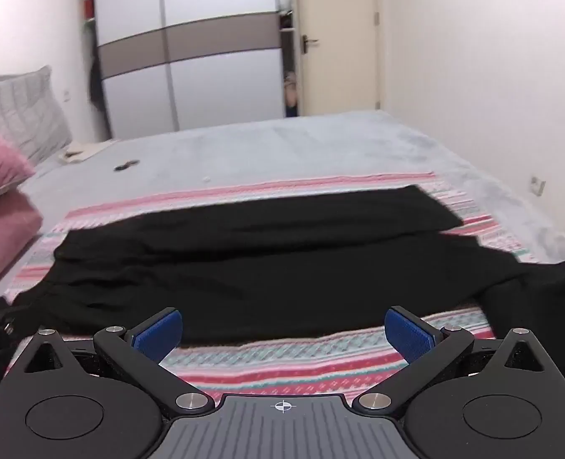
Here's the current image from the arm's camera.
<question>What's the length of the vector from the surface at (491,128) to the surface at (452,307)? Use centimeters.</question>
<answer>152.3 cm</answer>
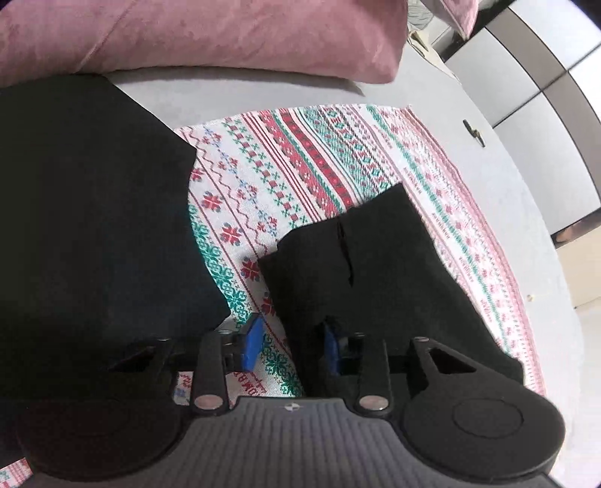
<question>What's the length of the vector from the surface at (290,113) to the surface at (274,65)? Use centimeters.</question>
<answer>6.3 cm</answer>
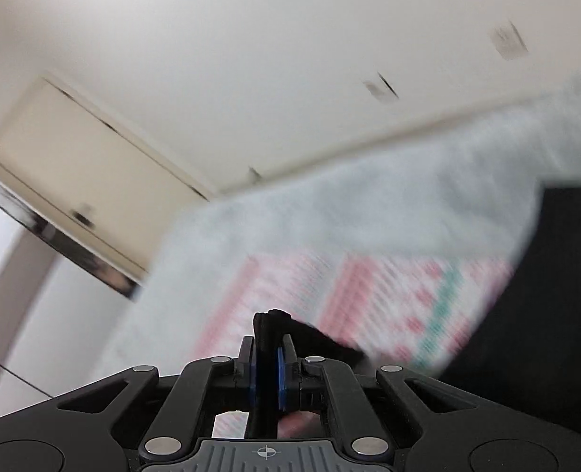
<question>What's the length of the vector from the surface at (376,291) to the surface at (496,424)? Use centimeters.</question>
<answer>29.2 cm</answer>
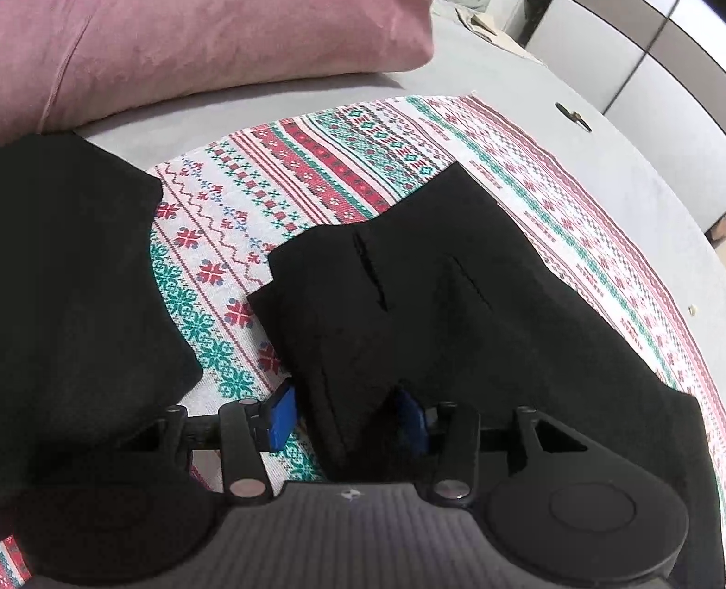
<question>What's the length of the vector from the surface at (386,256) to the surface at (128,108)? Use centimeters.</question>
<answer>27.2 cm</answer>
